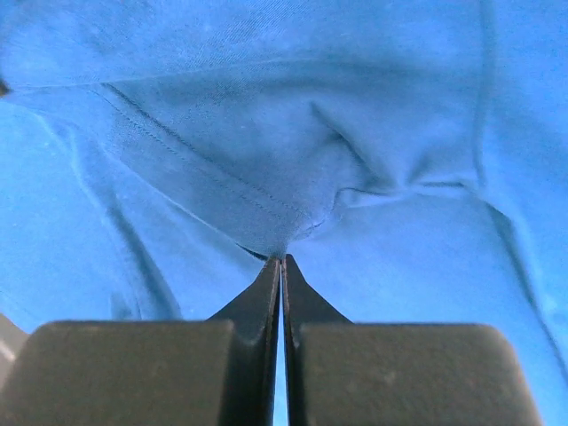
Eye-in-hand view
nearest to cam (the point at (169, 374)|the point at (66, 186)): the point at (169, 374)
distance camera to the point at (343, 276): 20 cm
the point at (395, 343) range from camera: 3 cm
more distant: the point at (255, 123) or the point at (7, 122): the point at (7, 122)
the point at (241, 184) depth: 17 cm
3D distance between the point at (395, 343) and the point at (241, 184): 15 cm
